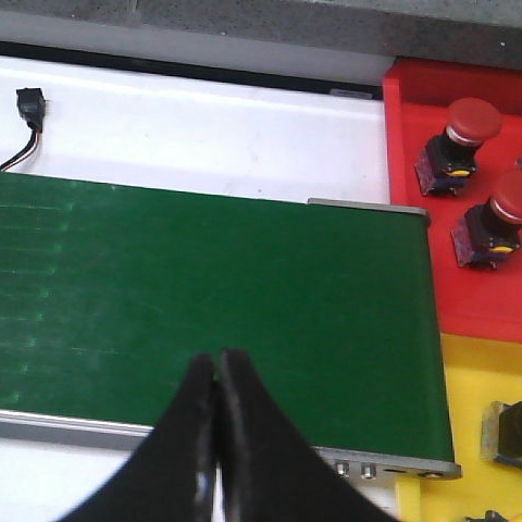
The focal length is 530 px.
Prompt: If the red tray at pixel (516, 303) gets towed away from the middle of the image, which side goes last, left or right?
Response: left

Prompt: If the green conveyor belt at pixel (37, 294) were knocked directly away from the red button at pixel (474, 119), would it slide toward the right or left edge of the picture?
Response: left

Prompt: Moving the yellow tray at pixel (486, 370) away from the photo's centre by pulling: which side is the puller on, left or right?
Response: right

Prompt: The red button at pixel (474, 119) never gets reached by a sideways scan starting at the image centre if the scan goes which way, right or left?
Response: left

